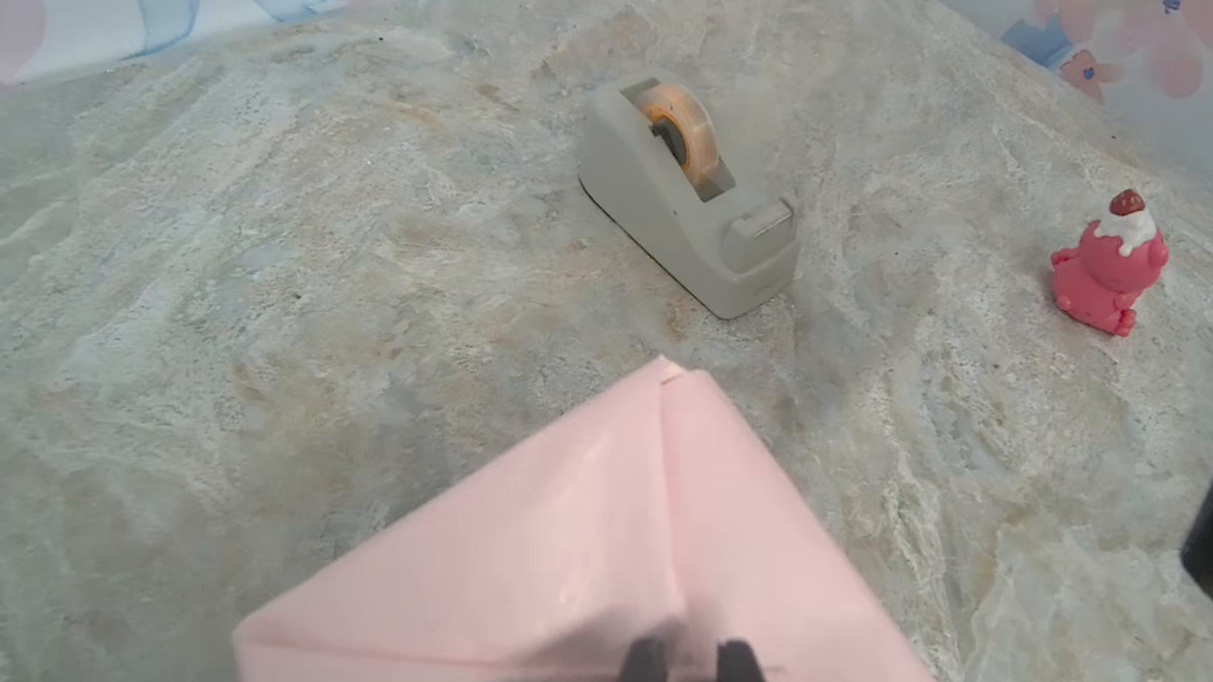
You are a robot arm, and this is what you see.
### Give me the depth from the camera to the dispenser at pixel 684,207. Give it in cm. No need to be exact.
30

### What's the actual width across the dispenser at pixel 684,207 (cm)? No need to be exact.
6

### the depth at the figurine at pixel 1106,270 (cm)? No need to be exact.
32

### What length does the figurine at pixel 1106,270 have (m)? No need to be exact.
0.06

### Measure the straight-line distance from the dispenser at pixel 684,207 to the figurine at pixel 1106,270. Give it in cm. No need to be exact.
20

